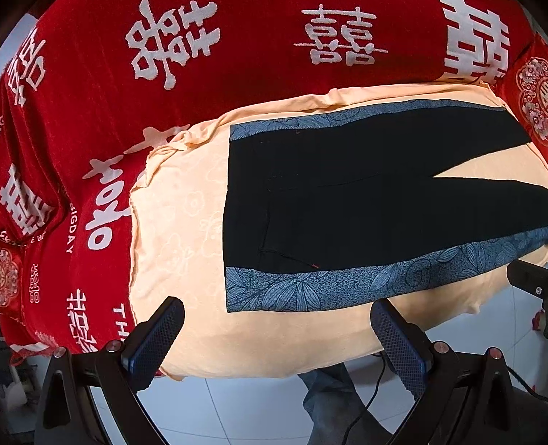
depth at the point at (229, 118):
17.8 inches
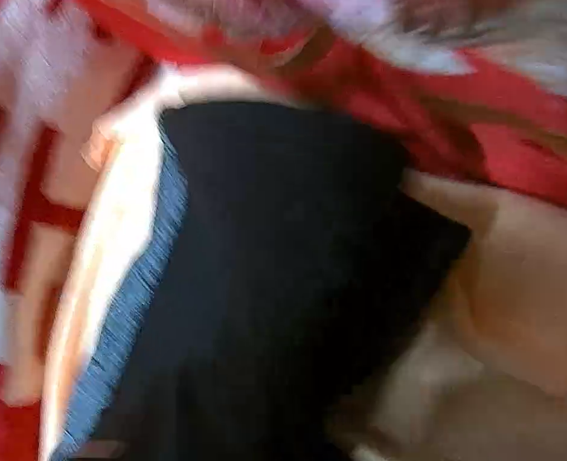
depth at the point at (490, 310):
3.6 inches
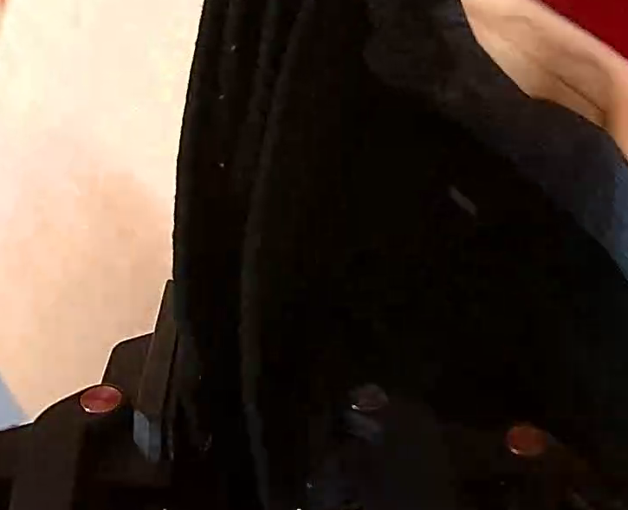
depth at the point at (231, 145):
3.6 inches
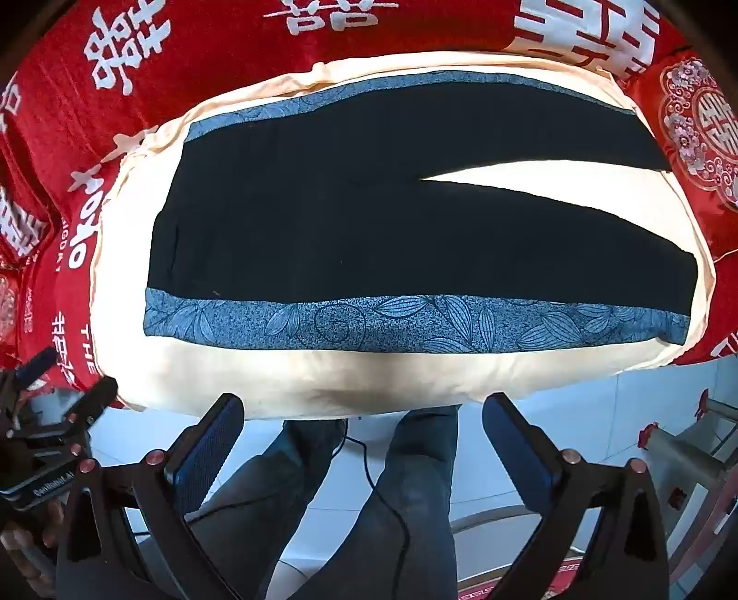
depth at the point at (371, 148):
11.5 inches
